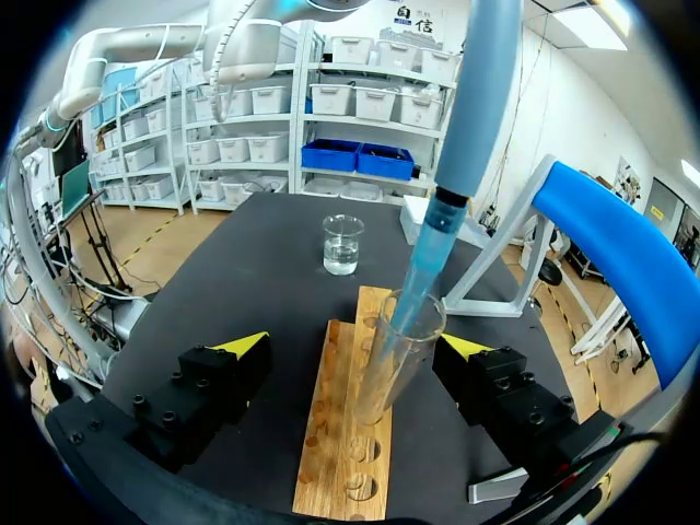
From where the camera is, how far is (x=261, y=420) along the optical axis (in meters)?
0.183

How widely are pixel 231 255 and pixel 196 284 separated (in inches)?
3.78

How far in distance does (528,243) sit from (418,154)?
1403 millimetres

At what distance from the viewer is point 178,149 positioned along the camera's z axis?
1.922m

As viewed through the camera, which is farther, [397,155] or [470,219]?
[397,155]

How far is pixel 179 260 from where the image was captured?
4.735ft

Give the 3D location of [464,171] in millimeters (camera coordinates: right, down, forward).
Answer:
(34, -26, 63)

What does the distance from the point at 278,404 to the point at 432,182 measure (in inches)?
72.35

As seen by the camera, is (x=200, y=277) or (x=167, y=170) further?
(x=167, y=170)

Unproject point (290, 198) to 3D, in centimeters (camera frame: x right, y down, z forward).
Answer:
(-18.4, -16.2, 62.9)

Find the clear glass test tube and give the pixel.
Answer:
(394, 366)

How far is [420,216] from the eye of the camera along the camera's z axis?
46.7cm

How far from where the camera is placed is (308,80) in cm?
137.9

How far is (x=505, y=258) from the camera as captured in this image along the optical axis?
1969mm

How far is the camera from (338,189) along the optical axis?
6.398 ft

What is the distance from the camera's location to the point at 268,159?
1692mm

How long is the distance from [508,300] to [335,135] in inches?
84.28

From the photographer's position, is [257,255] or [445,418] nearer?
[445,418]
